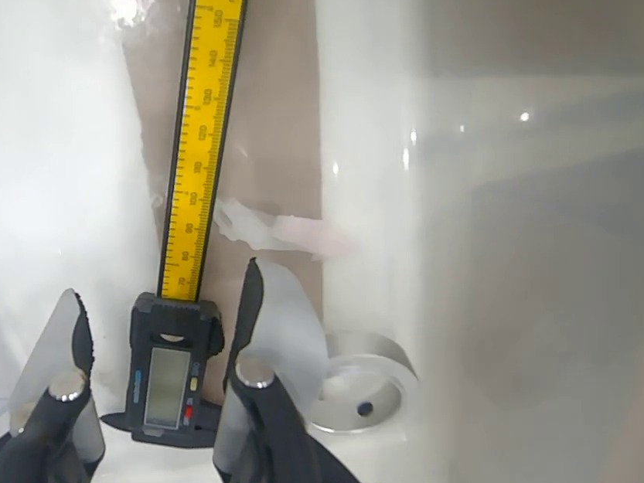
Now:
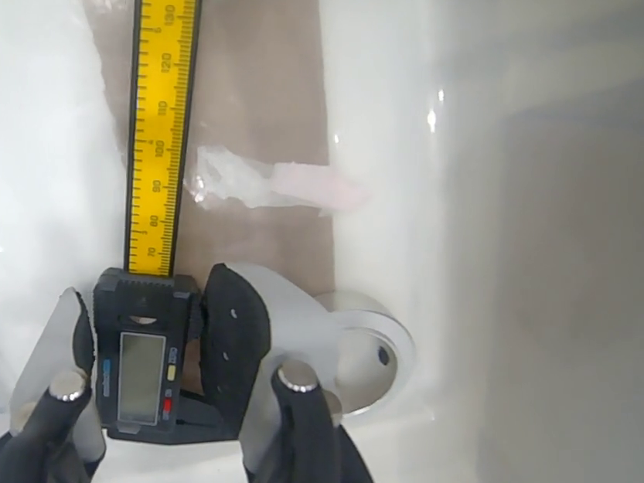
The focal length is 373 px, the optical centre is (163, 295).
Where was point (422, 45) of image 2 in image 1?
[403, 129]
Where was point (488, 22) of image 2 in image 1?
[460, 114]
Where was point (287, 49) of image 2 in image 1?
[293, 127]
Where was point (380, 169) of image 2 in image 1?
[365, 225]
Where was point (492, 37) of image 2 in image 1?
[462, 125]
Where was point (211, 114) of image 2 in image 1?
[228, 173]
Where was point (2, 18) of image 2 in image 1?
[66, 84]
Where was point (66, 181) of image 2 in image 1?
[103, 216]
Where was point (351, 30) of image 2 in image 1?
[346, 115]
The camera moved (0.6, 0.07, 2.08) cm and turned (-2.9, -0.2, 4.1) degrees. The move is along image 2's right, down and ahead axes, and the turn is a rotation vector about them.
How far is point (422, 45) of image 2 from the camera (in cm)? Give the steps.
In image 1: (403, 129)
Lens distortion: too large to triangulate
Depth by eye ≈ 9.2 cm
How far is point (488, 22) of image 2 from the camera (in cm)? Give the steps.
In image 1: (460, 114)
Lens distortion: too large to triangulate
Depth by eye ≈ 8.8 cm
